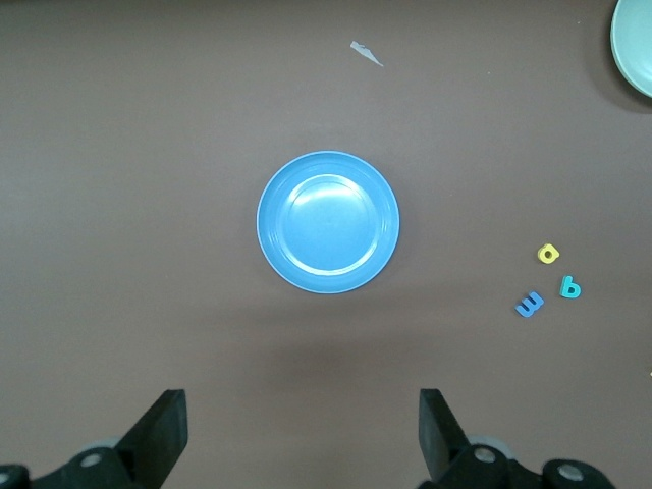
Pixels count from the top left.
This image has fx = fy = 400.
The approach-axis offset between the TCP and the blue plate @ <327, 208> is 40.6 centimeters.
In the wrist camera image, the vertical offset of the blue plate @ <327, 208> from the gripper's pointing line is 8.5 centimeters up.
The sideways correction needed to align the end effector with the blue plate @ <327, 208> is 0.7 centimeters to the right.
